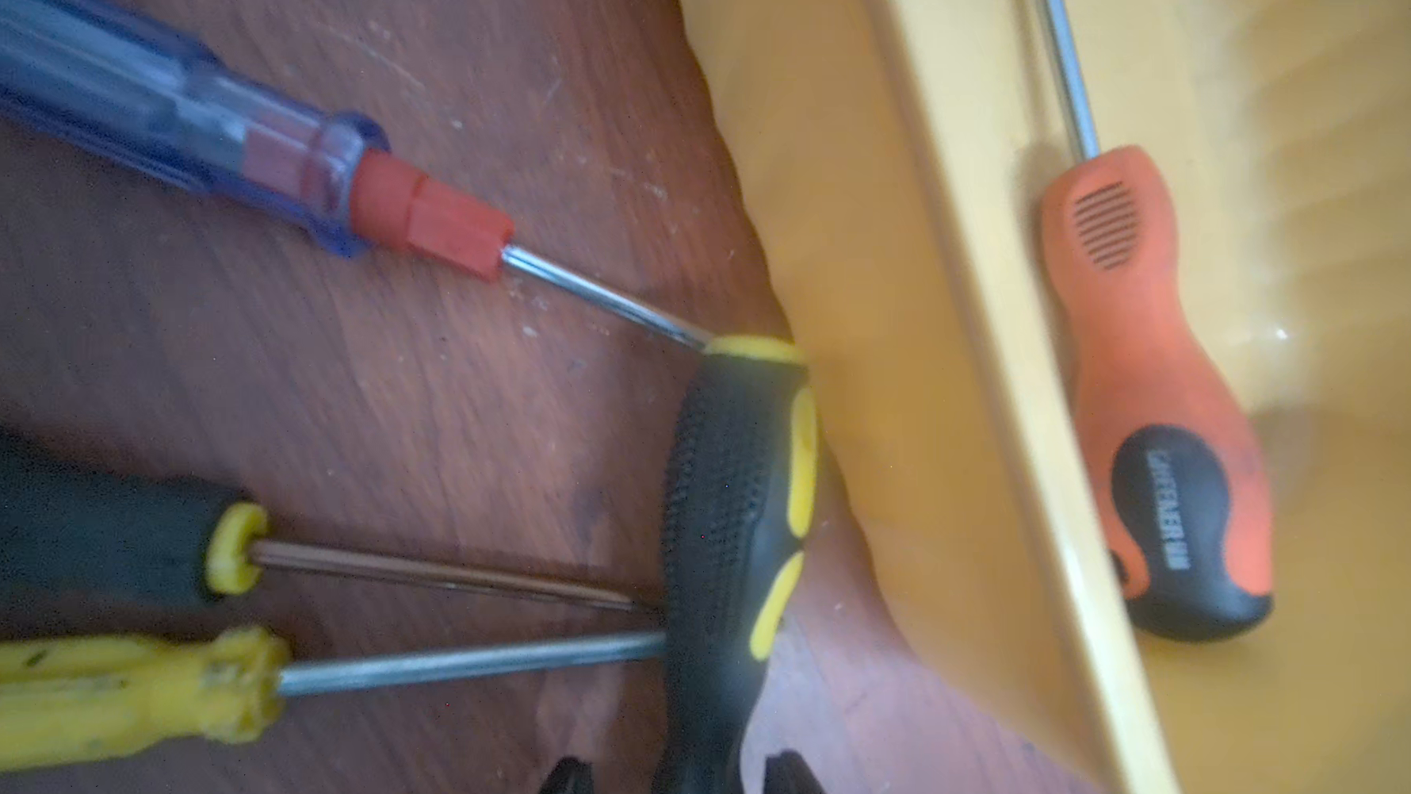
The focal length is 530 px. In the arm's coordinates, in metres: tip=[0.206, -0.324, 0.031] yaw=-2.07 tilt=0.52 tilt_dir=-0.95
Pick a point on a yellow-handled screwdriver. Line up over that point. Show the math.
Yellow-handled screwdriver: at (99, 696)
Going straight down, the gripper lands at: (683, 772)
Gap right in the picture ~ -0.090 m
Gap up in the picture ~ 0.018 m
Picture right, in the arm's axes = (cos(yaw), sin(yaw)) = (cos(-2.07), sin(-2.07)) = (-0.479, -0.878)
Picture up, in the arm's axes = (-sin(yaw), cos(yaw)) = (0.878, -0.479)
Move = gap right * picture right + gap up * picture up = -0.090 * (-0.479, -0.878) + 0.018 * (0.878, -0.479) = (0.059, 0.070) m
New position = tip + move = (0.206, -0.324) + (0.059, 0.070) = (0.265, -0.254) m
Distance to move = sqrt(0.059**2 + 0.070**2) = 0.092 m
Lined up to begin with (within 0.02 m)? 0.092 >= 0.02, so no
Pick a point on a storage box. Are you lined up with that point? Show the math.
Storage box: at (880, 308)
Going straight down, the gripper lands at: (683, 772)
Gap right in the picture ~ 0.022 m
Gap up in the picture ~ 0.071 m
Picture right, in the arm's axes = (cos(yaw), sin(yaw)) = (cos(-2.07), sin(-2.07)) = (-0.479, -0.878)
Picture up, in the arm's axes = (-sin(yaw), cos(yaw)) = (0.878, -0.479)
Move = gap right * picture right + gap up * picture up = 0.022 * (-0.479, -0.878) + 0.071 * (0.878, -0.479) = (0.052, -0.053) m
New position = tip + move = (0.206, -0.324) + (0.052, -0.053) = (0.258, -0.377) m
Distance to move = sqrt(0.052**2 + (-0.053)**2) = 0.074 m
Lined up (within 0.02 m)? 0.074 >= 0.02, so no
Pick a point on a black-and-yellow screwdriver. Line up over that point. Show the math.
Black-and-yellow screwdriver: at (728, 554)
Going straight down, the gripper lands at: (683, 772)
Gap right in the picture ~ 0.005 m
Gap up in the picture ~ 0.037 m
Picture right, in the arm's axes = (cos(yaw), sin(yaw)) = (cos(-2.07), sin(-2.07)) = (-0.479, -0.878)
Picture up, in the arm's axes = (-sin(yaw), cos(yaw)) = (0.878, -0.479)
Move = gap right * picture right + gap up * picture up = 0.005 * (-0.479, -0.878) + 0.037 * (0.878, -0.479) = (0.030, -0.022) m
New position = tip + move = (0.206, -0.324) + (0.030, -0.022) = (0.236, -0.346) m
Distance to move = sqrt(0.030**2 + (-0.022)**2) = 0.037 m
Lined up to begin with (within 0.02 m)? 0.037 >= 0.02, so no
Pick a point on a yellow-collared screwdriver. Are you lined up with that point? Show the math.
Yellow-collared screwdriver: at (74, 522)
Going straight down, the gripper lands at: (683, 772)
Gap right in the picture ~ -0.090 m
Gap up in the picture ~ 0.043 m
Picture right, in the arm's axes = (cos(yaw), sin(yaw)) = (cos(-2.07), sin(-2.07)) = (-0.479, -0.878)
Picture up, in the arm's axes = (-sin(yaw), cos(yaw)) = (0.878, -0.479)
Move = gap right * picture right + gap up * picture up = -0.090 * (-0.479, -0.878) + 0.043 * (0.878, -0.479) = (0.081, 0.058) m
New position = tip + move = (0.206, -0.324) + (0.081, 0.058) = (0.287, -0.266) m
Distance to move = sqrt(0.081**2 + 0.058**2) = 0.100 m
Lined up (within 0.02 m)? 0.100 >= 0.02, so no
